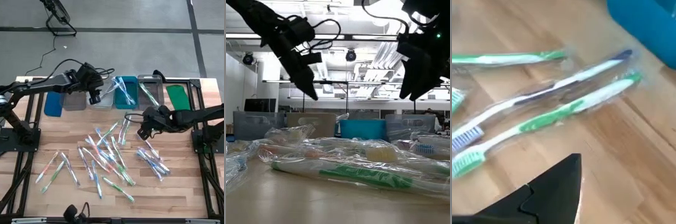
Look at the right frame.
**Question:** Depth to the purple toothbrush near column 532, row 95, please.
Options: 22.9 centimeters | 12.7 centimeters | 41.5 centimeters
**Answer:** 22.9 centimeters

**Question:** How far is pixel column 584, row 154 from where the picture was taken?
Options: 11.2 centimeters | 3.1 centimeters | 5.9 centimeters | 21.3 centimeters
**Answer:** 21.3 centimeters

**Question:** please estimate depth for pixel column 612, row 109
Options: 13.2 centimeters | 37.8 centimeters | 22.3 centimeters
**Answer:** 22.3 centimeters

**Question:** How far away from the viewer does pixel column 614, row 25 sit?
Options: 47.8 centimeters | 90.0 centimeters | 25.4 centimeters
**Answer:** 25.4 centimeters

